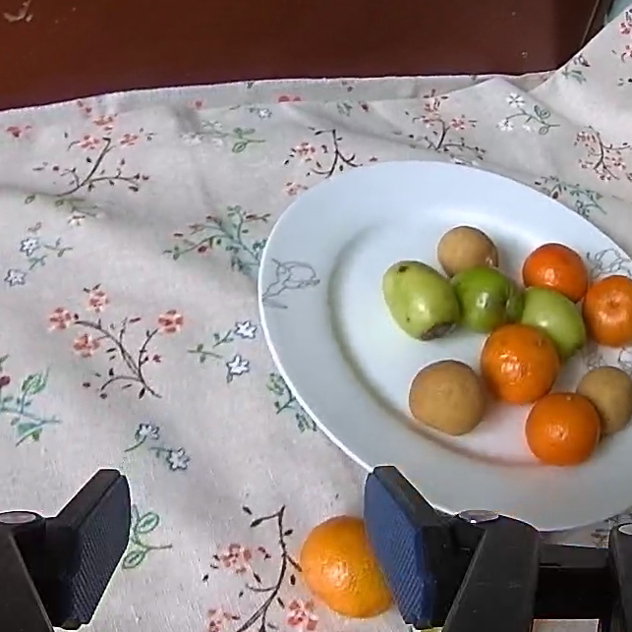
Prompt: If the hand sits mid-frame, which side of it, right or left, has less room to spare because of the tangerine near <519, 359>? Answer in JSON.
Response: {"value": "right"}

Prompt: If the image were flipped vertically, which would be further left, the green fruit near <421, 301> or the tangerine near <519, 359>? Answer in JSON.
Response: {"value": "the green fruit"}

